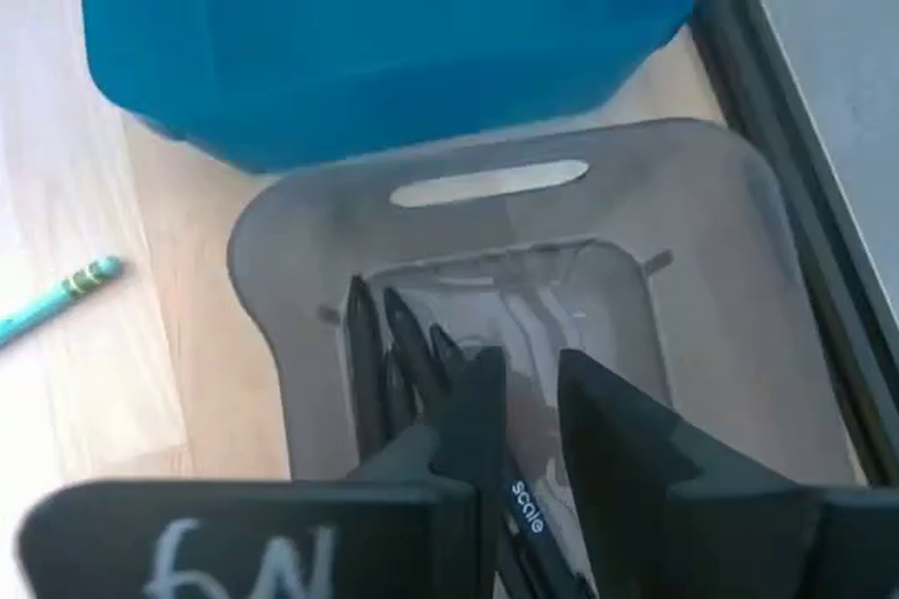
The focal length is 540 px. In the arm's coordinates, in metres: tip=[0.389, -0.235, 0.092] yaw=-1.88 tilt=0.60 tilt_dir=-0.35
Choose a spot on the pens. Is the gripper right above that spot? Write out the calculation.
Pens: pixel (392, 366)
Where the gripper would land: (501, 403)
Gap right in the picture ≈ -0.041 m
Gap up in the picture ≈ 0.012 m
Picture right, in the arm's axes = (cos(yaw), sin(yaw)) = (cos(-1.88), sin(-1.88)) = (-0.304, -0.953)
Picture up, in the arm's axes = (-sin(yaw), cos(yaw)) = (0.953, -0.304)
Move = gap right × picture right + gap up × picture up = -0.041 × (-0.304, -0.953) + 0.012 × (0.953, -0.304) = (0.024, 0.035) m
Target = tip + move = (0.389, -0.235) + (0.024, 0.035) = (0.413, -0.200) m
Distance to move = √(0.024² + 0.035²) = 0.042 m
Lined up (within 0.02 m)? 0.042 ≥ 0.02, so no
